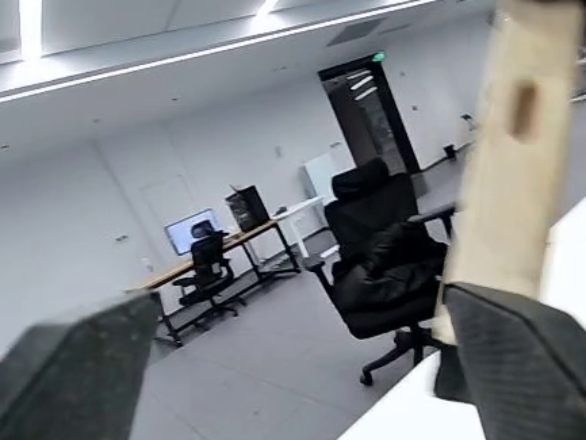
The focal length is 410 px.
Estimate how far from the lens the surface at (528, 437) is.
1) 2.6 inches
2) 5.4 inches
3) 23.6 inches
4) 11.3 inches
1
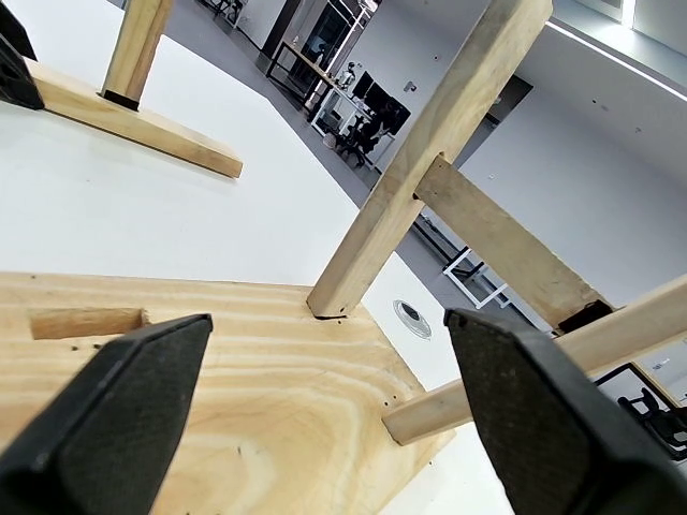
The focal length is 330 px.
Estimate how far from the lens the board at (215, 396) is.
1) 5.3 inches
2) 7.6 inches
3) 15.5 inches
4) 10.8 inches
1
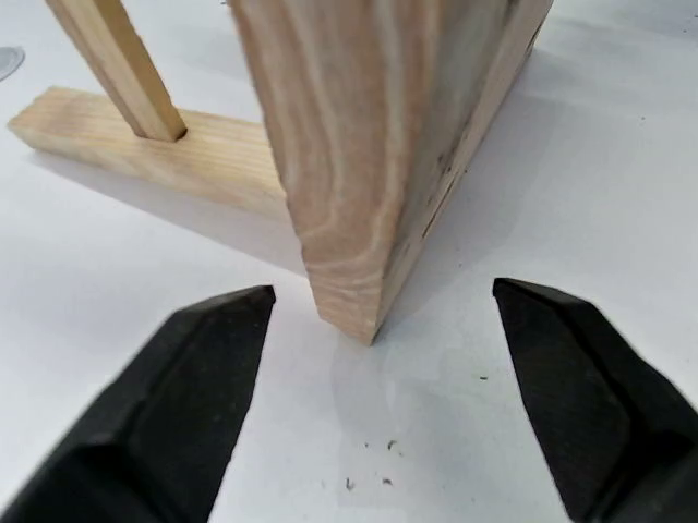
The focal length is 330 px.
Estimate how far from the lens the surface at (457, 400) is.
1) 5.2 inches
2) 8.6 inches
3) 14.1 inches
1
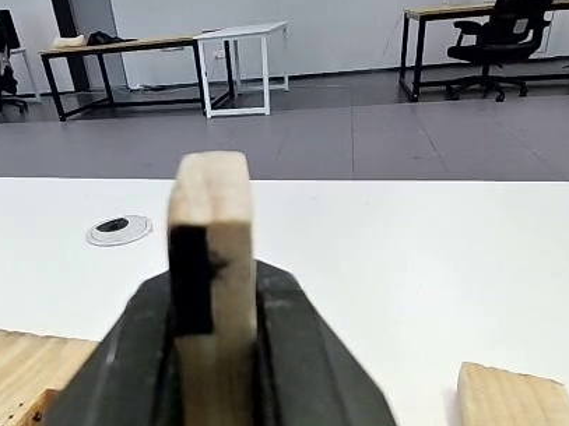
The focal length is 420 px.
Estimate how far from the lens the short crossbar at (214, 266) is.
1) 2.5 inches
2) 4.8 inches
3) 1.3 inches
1
